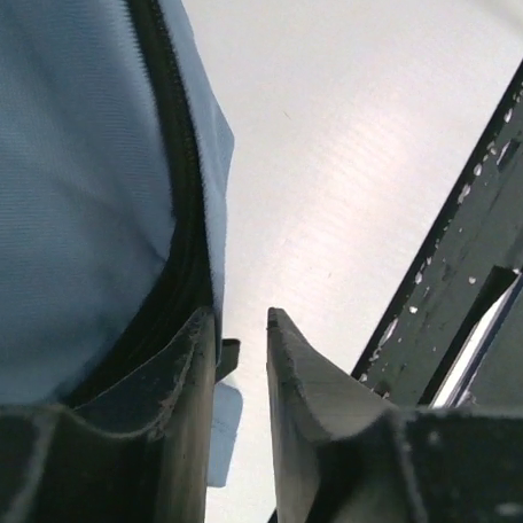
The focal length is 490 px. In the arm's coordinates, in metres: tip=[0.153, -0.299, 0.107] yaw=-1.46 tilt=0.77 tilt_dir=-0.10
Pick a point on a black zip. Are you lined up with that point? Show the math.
Black zip: at (180, 294)
Spot straight below the gripper: (201, 269)
Error right in the image ~ -0.013 m
Error up in the image ~ -0.004 m
Image right, in the arm's axes = (cos(yaw), sin(yaw)) = (cos(-1.46), sin(-1.46)) = (0.111, -0.994)
Image up, in the arm's axes = (-sin(yaw), cos(yaw)) = (0.994, 0.111)
Move = error right * image right + error up * image up = -0.013 * (0.111, -0.994) + (-0.004) * (0.994, 0.111) = (-0.005, 0.012) m
Target = tip + move = (0.153, -0.299) + (-0.005, 0.012) = (0.148, -0.287) m
Distance to move = sqrt((-0.005)**2 + 0.012**2) = 0.013 m
Lined up (within 0.02 m)? 0.013 < 0.02, so yes
